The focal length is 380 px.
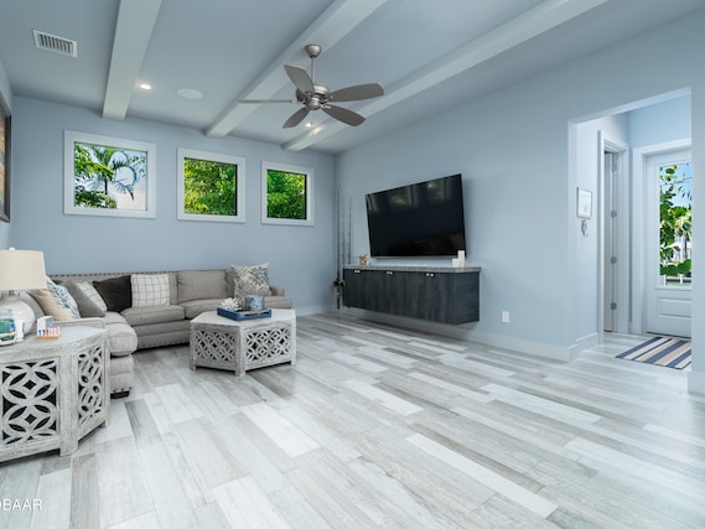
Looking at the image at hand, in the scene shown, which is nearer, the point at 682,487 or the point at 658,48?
the point at 682,487

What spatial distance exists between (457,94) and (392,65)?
1.07 m

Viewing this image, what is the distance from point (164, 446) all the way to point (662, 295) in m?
5.83

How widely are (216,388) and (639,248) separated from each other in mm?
5380

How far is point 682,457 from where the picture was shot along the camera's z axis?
1989 mm

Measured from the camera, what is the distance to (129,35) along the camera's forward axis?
2.86 meters

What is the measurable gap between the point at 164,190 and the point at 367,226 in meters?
3.08

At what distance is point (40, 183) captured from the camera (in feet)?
14.2

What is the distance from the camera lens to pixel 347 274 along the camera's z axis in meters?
5.95

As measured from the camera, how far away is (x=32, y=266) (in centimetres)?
202

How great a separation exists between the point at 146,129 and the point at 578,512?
5825mm

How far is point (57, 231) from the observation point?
4.44m

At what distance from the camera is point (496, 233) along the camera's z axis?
174 inches

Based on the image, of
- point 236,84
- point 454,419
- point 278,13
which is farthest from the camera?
point 236,84

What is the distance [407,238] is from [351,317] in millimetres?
1765

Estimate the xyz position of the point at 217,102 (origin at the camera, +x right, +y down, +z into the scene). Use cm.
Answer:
(-162, -194, 445)

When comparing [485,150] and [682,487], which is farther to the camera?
[485,150]

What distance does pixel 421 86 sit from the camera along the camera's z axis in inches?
154

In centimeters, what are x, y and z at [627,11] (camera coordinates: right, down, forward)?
(205, -189, 290)

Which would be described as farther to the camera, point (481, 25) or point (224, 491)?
point (481, 25)

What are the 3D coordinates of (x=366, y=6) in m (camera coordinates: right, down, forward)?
(0.09, -1.78, 2.61)

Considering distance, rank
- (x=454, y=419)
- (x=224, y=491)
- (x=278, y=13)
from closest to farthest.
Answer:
1. (x=224, y=491)
2. (x=454, y=419)
3. (x=278, y=13)

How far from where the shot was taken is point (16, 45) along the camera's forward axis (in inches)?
125
